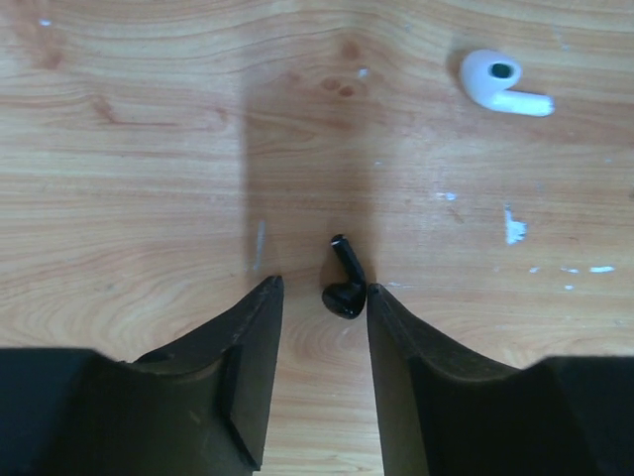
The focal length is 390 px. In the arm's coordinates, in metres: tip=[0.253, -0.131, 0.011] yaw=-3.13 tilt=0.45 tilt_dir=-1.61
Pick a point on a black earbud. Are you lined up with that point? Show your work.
Black earbud: pixel (348, 298)
Where the gripper would land: (321, 287)
Offset right in the image ≈ 0.011 m
Offset up in the image ≈ -0.002 m
Image right, in the arm's axes = (cos(yaw), sin(yaw)) = (cos(-3.13), sin(-3.13)) = (-1.000, -0.012)
Image up, in the arm's axes = (-sin(yaw), cos(yaw)) = (0.012, -1.000)
Move = offset right * image right + offset up * image up = 0.011 * (-1.000, -0.012) + (-0.002) * (0.012, -1.000) = (-0.011, 0.002) m
New position = tip + move = (0.253, -0.131) + (-0.011, 0.002) = (0.242, -0.129) m
Length of the move = sqrt((-0.011)^2 + 0.002^2) = 0.011 m
Lined up (within 0.02 m)? 0.011 < 0.02, so yes
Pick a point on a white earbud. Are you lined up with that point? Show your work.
White earbud: pixel (500, 84)
Where the gripper would land: (321, 287)
Offset right in the image ≈ 0.048 m
Offset up in the image ≈ 0.074 m
Image right, in the arm's axes = (cos(yaw), sin(yaw)) = (cos(-3.13), sin(-3.13)) = (-1.000, -0.012)
Image up, in the arm's axes = (-sin(yaw), cos(yaw)) = (0.012, -1.000)
Move = offset right * image right + offset up * image up = 0.048 * (-1.000, -0.012) + 0.074 * (0.012, -1.000) = (-0.047, -0.075) m
New position = tip + move = (0.253, -0.131) + (-0.047, -0.075) = (0.206, -0.206) m
Length of the move = sqrt((-0.047)^2 + (-0.075)^2) = 0.089 m
Lined up (within 0.02 m)? 0.089 >= 0.02, so no
